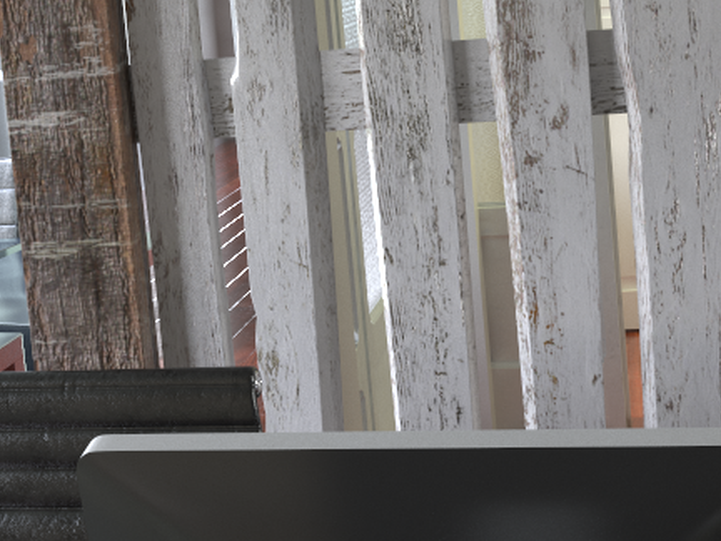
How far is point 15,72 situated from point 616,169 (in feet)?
12.1

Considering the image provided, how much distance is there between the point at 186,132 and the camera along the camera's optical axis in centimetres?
218

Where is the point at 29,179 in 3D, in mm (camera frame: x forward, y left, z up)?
(2201, 497, 135)

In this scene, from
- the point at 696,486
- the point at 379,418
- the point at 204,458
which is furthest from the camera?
the point at 379,418

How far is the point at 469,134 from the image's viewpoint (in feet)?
14.4

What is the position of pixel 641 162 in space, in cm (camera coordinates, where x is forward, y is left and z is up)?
(207, -39, 15)

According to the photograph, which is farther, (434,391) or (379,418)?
(379,418)

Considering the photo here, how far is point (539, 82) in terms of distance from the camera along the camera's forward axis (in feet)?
6.78

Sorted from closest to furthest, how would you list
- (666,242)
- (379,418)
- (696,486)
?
(696,486) → (666,242) → (379,418)

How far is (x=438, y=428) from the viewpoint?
2.21m

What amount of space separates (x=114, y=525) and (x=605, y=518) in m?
0.34

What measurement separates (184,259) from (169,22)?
0.36 meters

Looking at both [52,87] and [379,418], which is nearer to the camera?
[52,87]

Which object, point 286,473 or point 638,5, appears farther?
point 638,5

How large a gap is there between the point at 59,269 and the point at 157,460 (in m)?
1.24

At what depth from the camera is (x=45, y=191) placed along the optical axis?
2.20m

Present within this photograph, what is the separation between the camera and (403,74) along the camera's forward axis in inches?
82.7

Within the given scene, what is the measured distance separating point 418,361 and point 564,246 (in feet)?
0.91

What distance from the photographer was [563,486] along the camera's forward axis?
979 millimetres

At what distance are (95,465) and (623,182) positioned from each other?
15.4 feet

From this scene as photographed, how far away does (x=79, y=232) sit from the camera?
86.8 inches

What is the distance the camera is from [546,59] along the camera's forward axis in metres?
2.06

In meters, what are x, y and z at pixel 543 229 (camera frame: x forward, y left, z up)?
(2.11, -0.26, 0.06)
